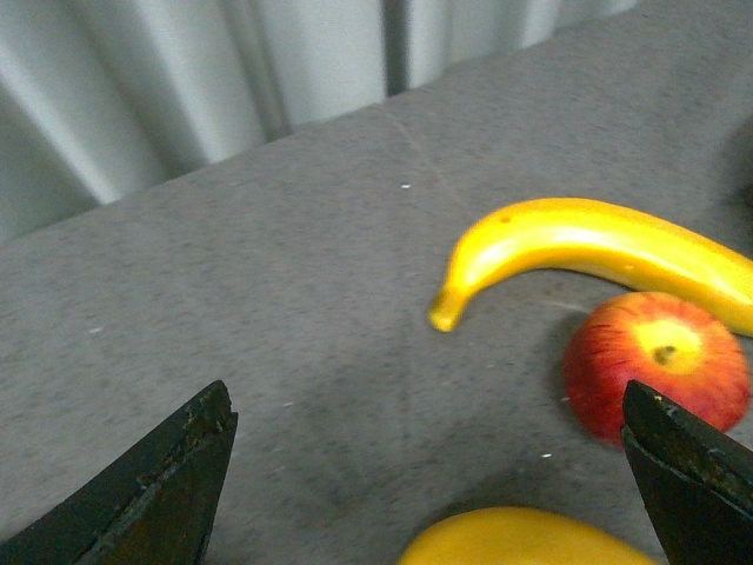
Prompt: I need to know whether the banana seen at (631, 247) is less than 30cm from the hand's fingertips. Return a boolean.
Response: true

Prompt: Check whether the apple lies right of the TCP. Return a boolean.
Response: true

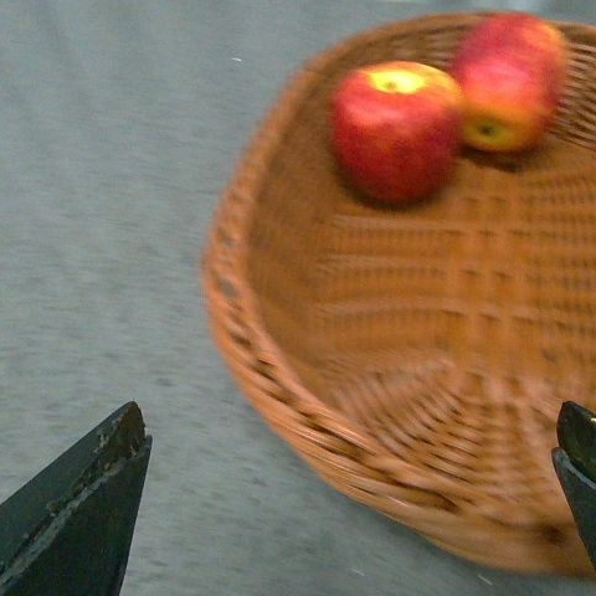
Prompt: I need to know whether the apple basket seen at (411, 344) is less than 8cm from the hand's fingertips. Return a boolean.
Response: false

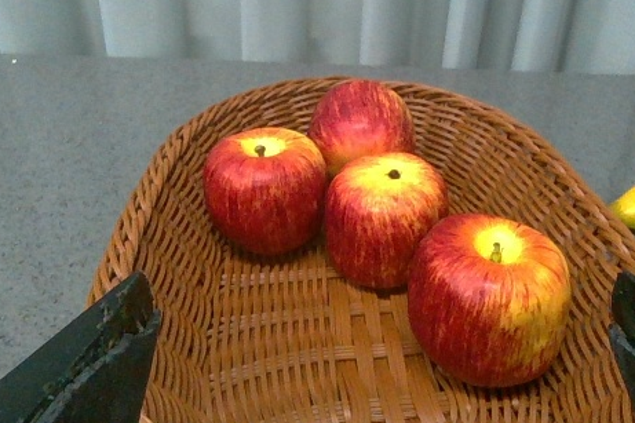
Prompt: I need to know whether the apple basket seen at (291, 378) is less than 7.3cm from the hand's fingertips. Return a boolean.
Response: false

